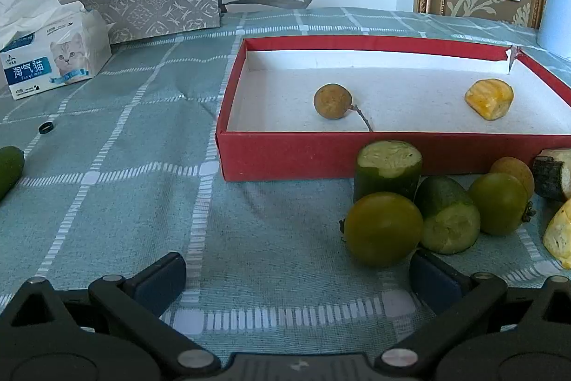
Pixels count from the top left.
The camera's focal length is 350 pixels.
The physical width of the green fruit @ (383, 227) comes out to 3.5 cm.
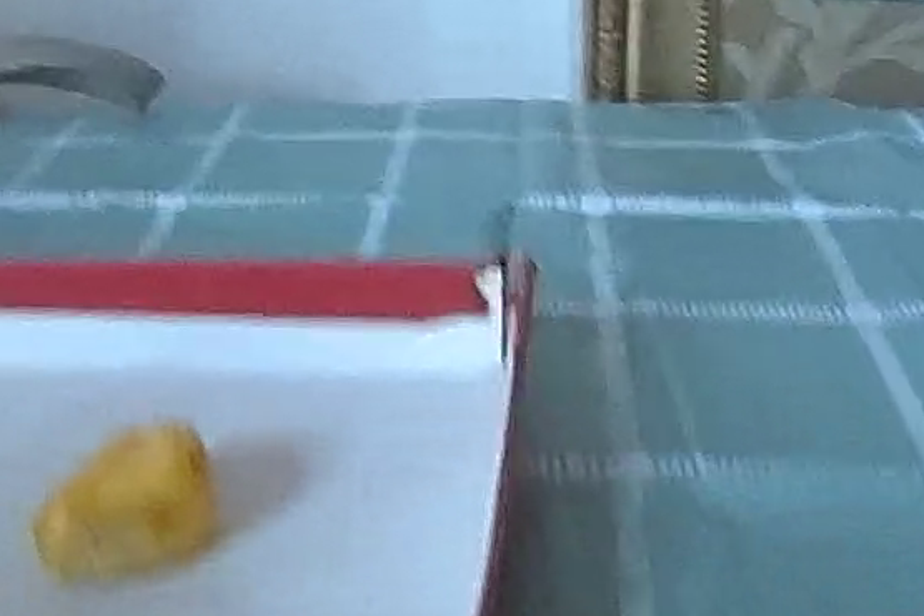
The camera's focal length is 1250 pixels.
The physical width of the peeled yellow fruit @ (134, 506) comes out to 4.4 cm.
